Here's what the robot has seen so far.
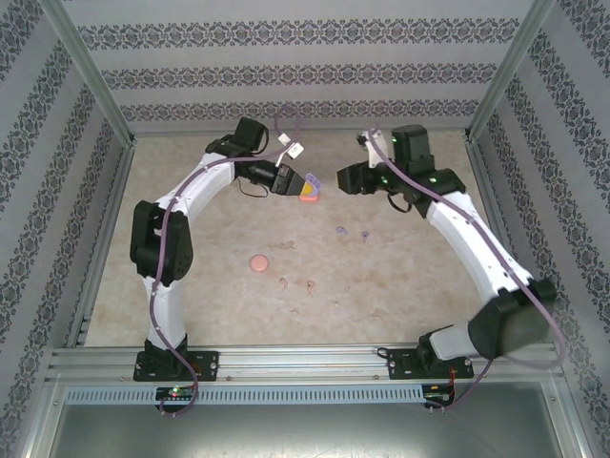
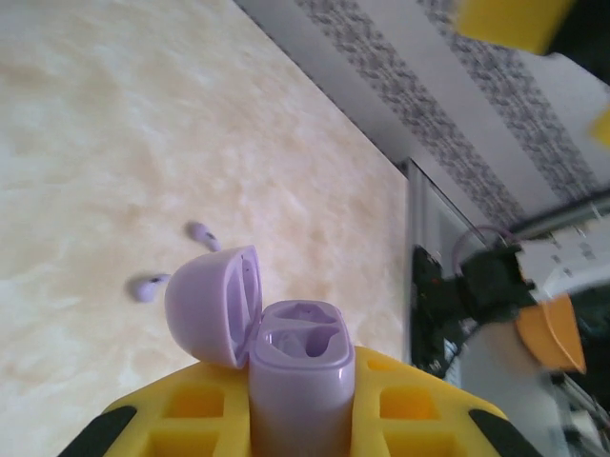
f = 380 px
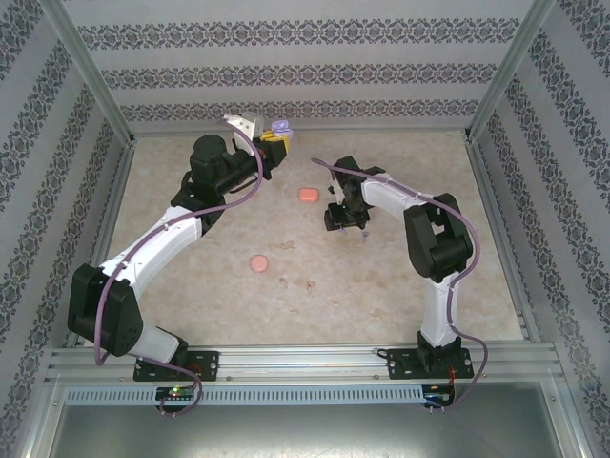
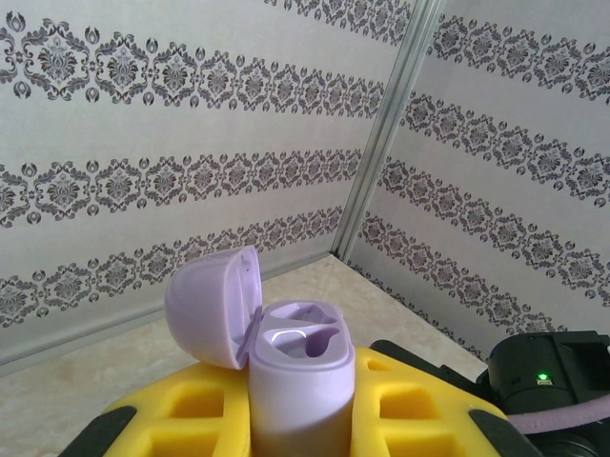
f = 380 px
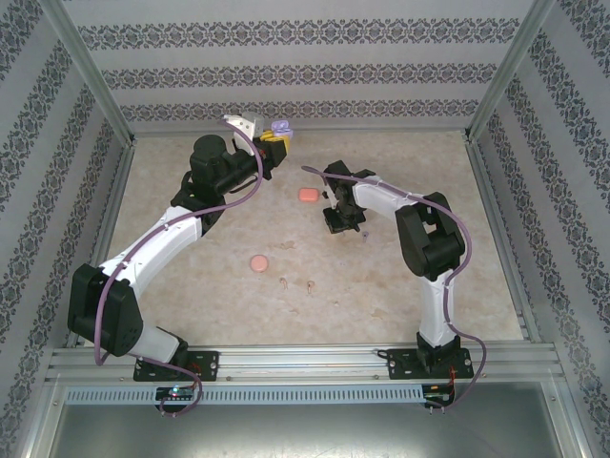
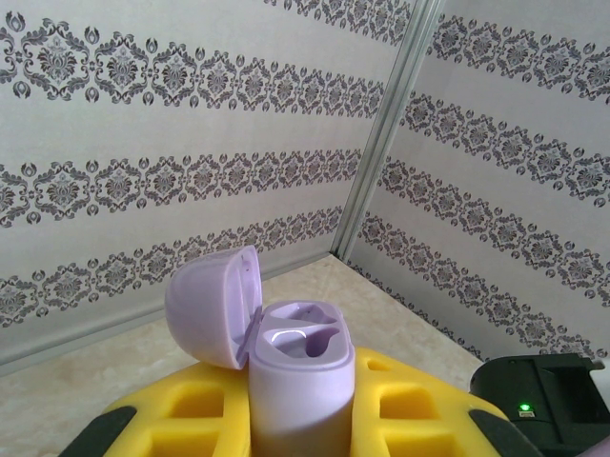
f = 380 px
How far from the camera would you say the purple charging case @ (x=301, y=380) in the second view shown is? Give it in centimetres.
It's roughly 6.2 centimeters from the lens.
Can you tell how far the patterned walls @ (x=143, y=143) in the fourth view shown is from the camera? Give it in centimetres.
44.5 centimeters.
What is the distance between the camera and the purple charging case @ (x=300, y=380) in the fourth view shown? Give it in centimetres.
Its depth is about 6.2 centimeters.
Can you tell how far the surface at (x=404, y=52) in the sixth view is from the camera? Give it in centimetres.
Close to 69.5 centimeters.
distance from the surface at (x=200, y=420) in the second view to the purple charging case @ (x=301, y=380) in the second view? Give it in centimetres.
~1.7 centimeters
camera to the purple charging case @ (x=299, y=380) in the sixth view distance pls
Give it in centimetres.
About 6.2 centimeters.
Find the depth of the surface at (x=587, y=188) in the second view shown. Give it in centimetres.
Maybe 70.7 centimeters.
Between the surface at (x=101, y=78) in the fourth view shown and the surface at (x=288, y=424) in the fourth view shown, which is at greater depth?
The surface at (x=101, y=78) in the fourth view shown.
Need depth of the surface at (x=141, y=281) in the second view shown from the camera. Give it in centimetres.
28.3 centimeters, roughly.
